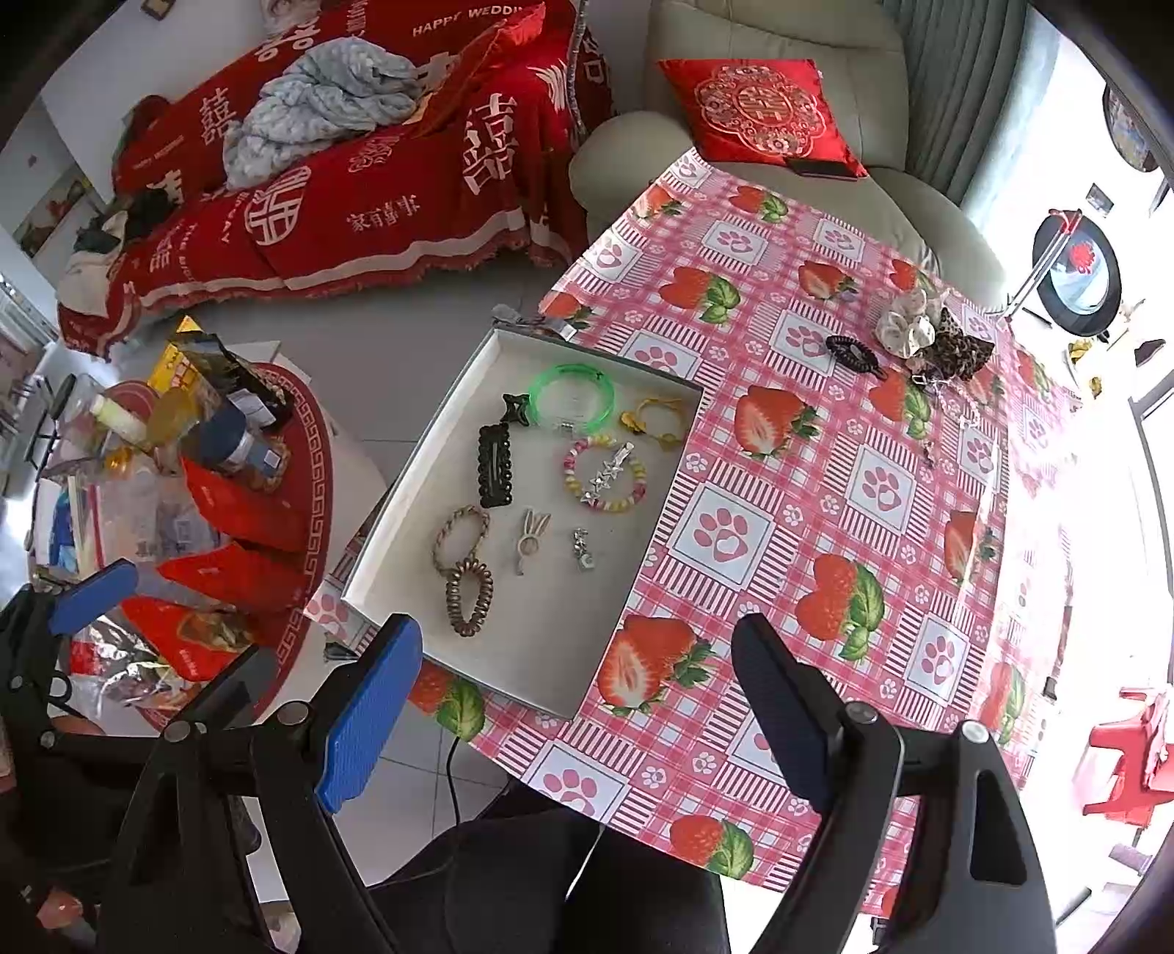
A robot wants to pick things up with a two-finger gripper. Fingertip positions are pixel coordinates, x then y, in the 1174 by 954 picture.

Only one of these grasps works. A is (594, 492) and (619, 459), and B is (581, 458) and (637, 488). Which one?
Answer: B

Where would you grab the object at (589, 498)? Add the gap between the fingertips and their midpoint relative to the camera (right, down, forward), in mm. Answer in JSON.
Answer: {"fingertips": [[591, 463], [625, 488]], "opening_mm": 37, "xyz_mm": [27, -21, 376]}

